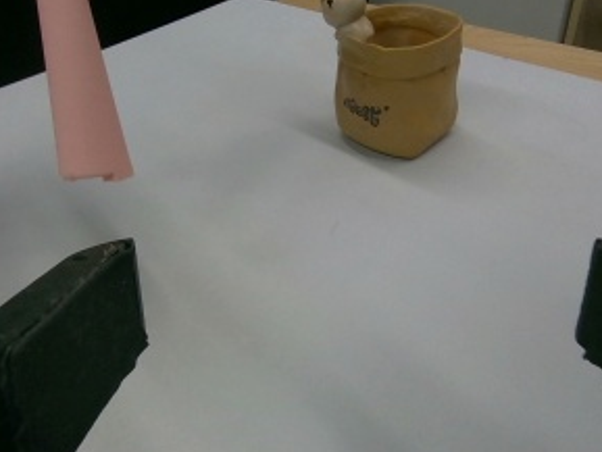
does the camera sit more than 4.8 centimeters from pixel x=28, y=371 Yes
Looking at this photo, what's the depth of pixel x=284, y=317 (centimetres)? Just the number. 22.4
how far is it pixel x=28, y=371 to pixel x=284, y=317
In centimetres, please. Just the number. 16.8
Is it the case that pixel x=421, y=309 lies farther from the camera than pixel x=136, y=76? No
Distance from pixel x=421, y=309 to pixel x=548, y=275 (centimetres)? Just the number. 6.5
If you measured straight from pixel x=136, y=76 to pixel x=586, y=167 with a ruler, what would you get (centimetres)? Just the number. 43.0
Camera-to-pixel x=548, y=275 range (centimetres)? Just the number. 21.5
